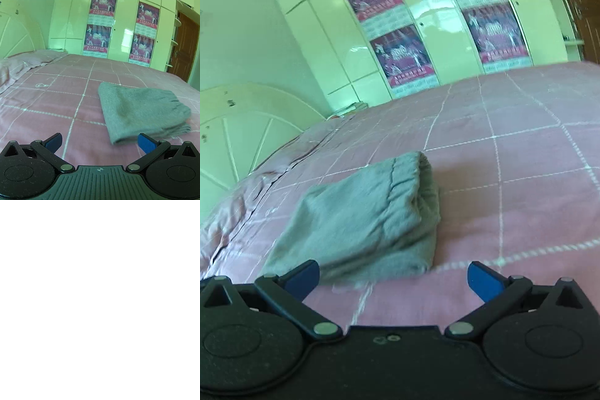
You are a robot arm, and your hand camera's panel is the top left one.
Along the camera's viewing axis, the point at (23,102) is 34.4 centimetres out.
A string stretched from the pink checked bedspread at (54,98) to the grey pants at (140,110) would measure 29.4 centimetres.
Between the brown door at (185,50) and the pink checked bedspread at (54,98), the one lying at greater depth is the brown door.
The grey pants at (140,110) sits 34.1 centimetres from the camera.
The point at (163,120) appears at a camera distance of 30.2 centimetres.
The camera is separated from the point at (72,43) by 164.4 centimetres.
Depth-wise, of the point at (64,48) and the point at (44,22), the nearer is the point at (44,22).
